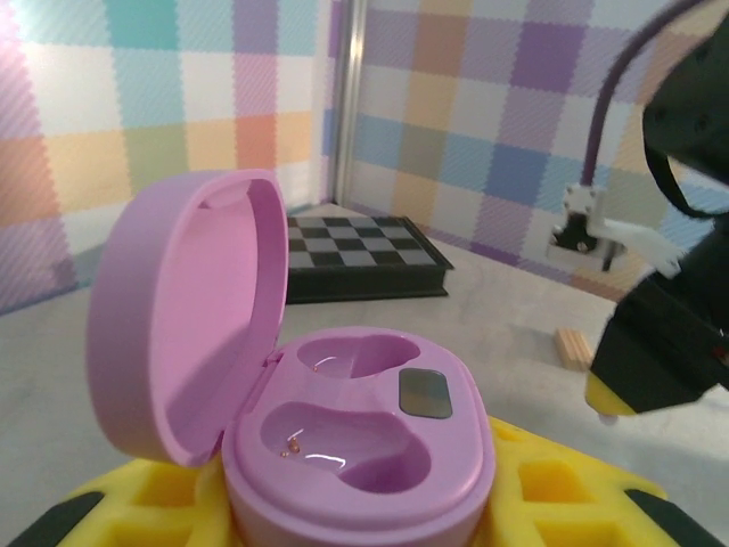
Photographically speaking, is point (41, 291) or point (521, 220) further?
point (521, 220)

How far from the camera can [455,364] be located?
8.6cm

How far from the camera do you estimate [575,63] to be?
0.632 meters

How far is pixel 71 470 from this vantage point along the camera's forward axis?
0.314 m

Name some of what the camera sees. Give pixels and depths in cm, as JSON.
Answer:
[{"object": "lilac-pink pebble-shaped plastic charging case", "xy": [343, 433], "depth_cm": 6.8}]

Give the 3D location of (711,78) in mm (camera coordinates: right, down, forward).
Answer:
(145, -81, 182)

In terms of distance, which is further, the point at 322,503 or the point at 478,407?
the point at 478,407

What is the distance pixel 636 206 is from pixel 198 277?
724 millimetres

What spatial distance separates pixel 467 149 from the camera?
2.504ft

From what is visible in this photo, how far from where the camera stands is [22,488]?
0.299 m

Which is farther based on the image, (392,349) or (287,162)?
(287,162)

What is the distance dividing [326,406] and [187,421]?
2.1 centimetres

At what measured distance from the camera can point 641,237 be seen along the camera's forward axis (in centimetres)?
26.6

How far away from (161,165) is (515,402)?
519 mm

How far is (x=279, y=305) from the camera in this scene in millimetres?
99

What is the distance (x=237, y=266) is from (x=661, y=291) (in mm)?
227

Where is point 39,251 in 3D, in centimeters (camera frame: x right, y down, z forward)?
(-36.1, -2.7, 50.1)

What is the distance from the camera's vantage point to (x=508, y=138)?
71.9 centimetres
